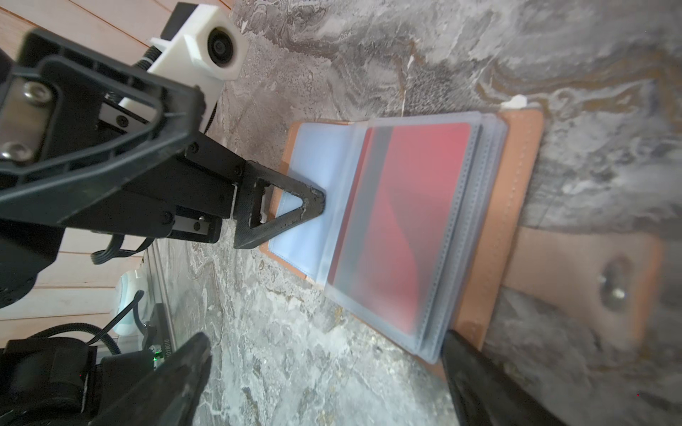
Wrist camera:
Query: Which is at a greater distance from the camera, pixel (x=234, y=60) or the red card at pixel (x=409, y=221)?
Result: pixel (x=234, y=60)
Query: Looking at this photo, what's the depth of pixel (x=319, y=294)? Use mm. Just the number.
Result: 155
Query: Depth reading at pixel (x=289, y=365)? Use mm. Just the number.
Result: 162
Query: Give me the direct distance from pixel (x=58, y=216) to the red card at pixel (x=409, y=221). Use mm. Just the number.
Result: 139
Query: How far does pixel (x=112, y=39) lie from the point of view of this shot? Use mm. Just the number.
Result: 397
